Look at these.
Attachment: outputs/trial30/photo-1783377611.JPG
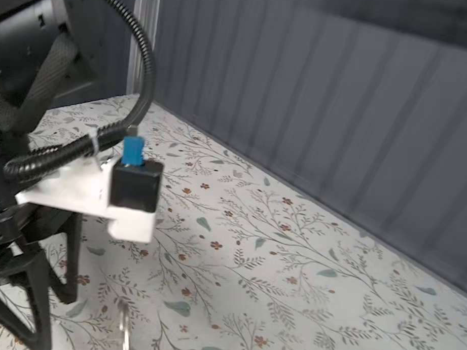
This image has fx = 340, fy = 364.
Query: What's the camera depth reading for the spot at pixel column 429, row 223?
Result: 24.8 inches or so.
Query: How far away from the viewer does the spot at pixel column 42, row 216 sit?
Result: Approximately 7.9 inches.
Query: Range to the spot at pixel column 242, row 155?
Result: About 30.8 inches.
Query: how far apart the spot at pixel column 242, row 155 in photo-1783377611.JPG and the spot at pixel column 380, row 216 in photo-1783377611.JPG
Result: roughly 10.6 inches
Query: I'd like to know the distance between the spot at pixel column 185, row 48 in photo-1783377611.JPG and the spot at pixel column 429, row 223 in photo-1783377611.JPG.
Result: Around 22.9 inches, point to point.
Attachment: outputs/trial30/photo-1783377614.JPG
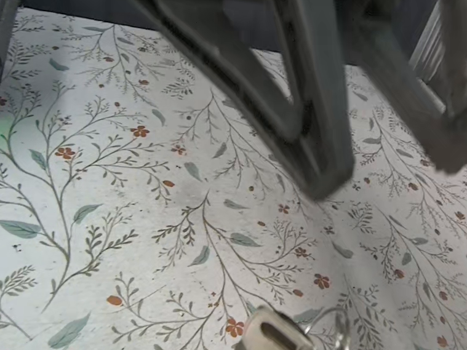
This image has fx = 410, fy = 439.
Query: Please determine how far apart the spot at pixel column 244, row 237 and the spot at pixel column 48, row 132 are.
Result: It's about 8.6 inches.
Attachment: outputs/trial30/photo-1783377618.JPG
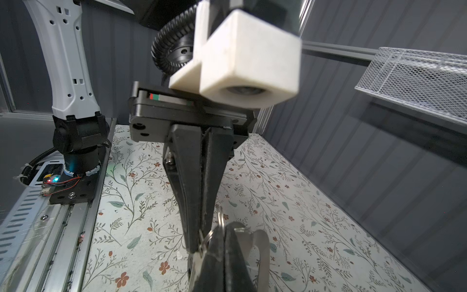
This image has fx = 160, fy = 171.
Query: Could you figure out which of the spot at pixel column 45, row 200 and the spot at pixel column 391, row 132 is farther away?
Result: That would be the spot at pixel column 391, row 132.
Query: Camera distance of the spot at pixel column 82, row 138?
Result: Maybe 13.5 inches.
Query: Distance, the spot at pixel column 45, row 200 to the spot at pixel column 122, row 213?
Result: My estimate is 5.8 inches.
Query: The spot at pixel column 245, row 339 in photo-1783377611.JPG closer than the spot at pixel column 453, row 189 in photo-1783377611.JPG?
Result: Yep
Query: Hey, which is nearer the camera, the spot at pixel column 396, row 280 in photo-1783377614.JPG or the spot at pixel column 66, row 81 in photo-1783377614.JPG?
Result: Should be the spot at pixel column 396, row 280 in photo-1783377614.JPG.
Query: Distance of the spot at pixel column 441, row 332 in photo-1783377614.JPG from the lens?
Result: Estimated at 14.6 inches.
